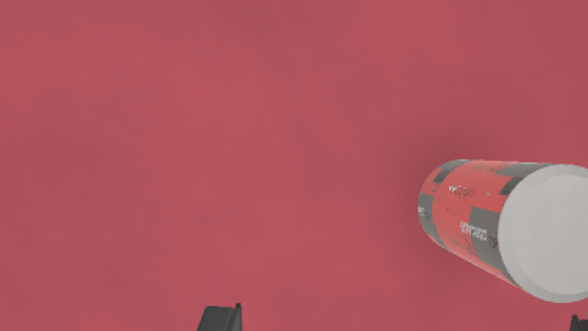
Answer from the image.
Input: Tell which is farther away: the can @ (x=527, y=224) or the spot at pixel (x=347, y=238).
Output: Probably the spot at pixel (x=347, y=238).
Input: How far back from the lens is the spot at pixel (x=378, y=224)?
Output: The depth is 36.7 cm.
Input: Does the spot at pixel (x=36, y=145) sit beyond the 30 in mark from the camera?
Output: Nope.
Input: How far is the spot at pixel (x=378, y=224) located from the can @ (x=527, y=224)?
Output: Best guess: 13.9 cm.
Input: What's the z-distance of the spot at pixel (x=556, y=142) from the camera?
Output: I'd estimate 37.2 cm.
